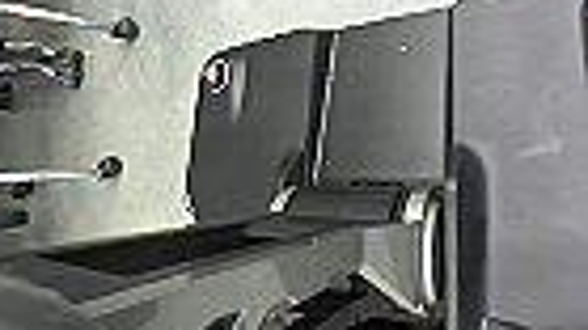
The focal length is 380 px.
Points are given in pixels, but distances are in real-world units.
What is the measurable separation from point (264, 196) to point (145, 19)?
0.920 meters

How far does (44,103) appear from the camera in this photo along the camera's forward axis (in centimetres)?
153.0

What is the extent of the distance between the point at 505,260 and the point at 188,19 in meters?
1.023

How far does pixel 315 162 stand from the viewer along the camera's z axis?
536 mm

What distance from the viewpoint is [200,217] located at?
0.618 m

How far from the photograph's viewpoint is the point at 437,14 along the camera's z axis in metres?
0.496

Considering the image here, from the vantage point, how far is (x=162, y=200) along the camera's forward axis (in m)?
1.122

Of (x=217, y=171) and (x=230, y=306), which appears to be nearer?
(x=230, y=306)

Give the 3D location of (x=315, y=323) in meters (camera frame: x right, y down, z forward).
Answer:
(0.015, 0.109, 0.266)

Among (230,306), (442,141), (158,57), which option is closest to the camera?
(230,306)

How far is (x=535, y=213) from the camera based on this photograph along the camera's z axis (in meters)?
0.361

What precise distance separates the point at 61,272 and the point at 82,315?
0.266 ft

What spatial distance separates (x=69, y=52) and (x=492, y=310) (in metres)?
1.512

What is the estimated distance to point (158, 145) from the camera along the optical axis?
1141 millimetres

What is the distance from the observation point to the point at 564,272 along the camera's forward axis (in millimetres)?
345

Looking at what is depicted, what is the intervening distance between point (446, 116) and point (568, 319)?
9.34 inches

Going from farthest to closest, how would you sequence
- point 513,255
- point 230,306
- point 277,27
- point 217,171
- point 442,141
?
point 277,27 > point 217,171 > point 442,141 > point 513,255 > point 230,306

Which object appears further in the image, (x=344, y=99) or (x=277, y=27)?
(x=277, y=27)

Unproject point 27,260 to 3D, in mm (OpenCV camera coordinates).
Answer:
(-119, 43, 180)

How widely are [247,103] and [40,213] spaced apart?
4.327ft

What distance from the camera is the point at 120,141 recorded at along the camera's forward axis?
1245 mm

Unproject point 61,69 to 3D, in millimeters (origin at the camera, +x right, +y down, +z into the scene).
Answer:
(-803, -332, 1361)
